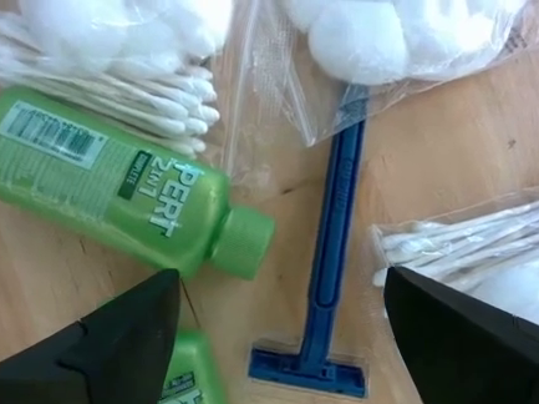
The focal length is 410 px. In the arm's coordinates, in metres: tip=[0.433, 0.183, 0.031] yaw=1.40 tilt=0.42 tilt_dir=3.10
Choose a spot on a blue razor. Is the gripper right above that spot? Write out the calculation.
Blue razor: at (324, 286)
Spot straight below the gripper: (289, 282)
Gap right in the picture ≈ 0.011 m
Gap up in the picture ≈ -0.001 m
Picture right, in the arm's axes = (cos(yaw), sin(yaw)) = (cos(1.40), sin(1.40)) = (0.170, 0.985)
Picture up, in the arm's axes = (-sin(yaw), cos(yaw)) = (-0.985, 0.170)
Move = gap right * picture right + gap up * picture up = 0.011 * (0.170, 0.985) + (-0.001) * (-0.985, 0.170) = (0.003, 0.011) m
Target = tip + move = (0.433, 0.183) + (0.003, 0.011) = (0.436, 0.194) m
Length of the move = sqrt(0.003^2 + 0.011^2) = 0.011 m
Lined up (within 0.02 m)? 0.011 < 0.02, so yes
